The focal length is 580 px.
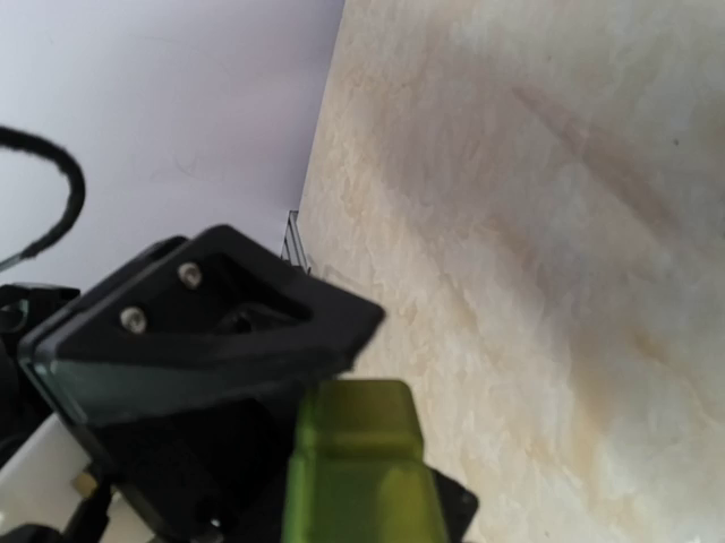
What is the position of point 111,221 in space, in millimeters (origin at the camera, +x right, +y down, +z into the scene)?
(-329, -69, 738)

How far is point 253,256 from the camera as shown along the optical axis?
14.5 centimetres

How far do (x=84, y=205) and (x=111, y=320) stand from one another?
2.196ft

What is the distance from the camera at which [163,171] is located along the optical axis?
718 mm

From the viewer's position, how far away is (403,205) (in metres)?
0.394

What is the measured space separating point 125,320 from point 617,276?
16.0cm

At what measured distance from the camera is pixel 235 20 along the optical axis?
0.632 m

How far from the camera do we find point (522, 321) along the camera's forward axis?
24.8cm

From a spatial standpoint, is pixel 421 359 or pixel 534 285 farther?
pixel 421 359

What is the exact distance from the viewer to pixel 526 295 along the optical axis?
248mm

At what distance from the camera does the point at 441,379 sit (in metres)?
0.318

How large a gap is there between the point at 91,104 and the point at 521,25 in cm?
56.1

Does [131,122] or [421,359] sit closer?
[421,359]

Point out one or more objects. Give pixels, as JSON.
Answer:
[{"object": "strip", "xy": [354, 465]}]

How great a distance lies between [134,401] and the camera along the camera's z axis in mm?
124

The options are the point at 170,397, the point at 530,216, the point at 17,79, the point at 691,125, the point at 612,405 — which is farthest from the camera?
the point at 17,79

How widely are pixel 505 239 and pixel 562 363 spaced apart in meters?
0.072

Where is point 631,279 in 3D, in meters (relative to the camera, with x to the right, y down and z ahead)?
(0.094, 0.003, 0.187)
